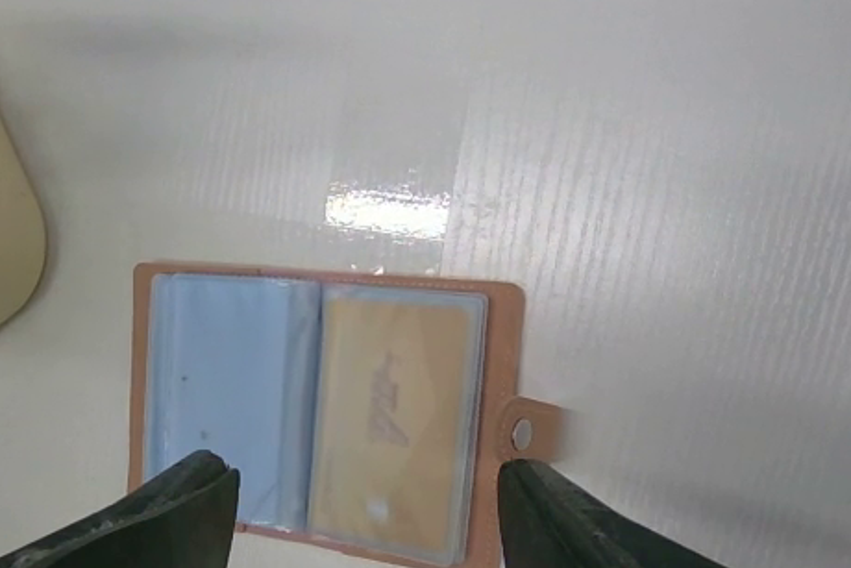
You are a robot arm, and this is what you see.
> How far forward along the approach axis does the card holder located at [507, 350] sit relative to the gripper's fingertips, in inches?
3.4 inches
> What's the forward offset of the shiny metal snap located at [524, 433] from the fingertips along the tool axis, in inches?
2.5 inches
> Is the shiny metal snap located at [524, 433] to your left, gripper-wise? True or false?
False
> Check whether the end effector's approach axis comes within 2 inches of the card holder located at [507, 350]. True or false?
False
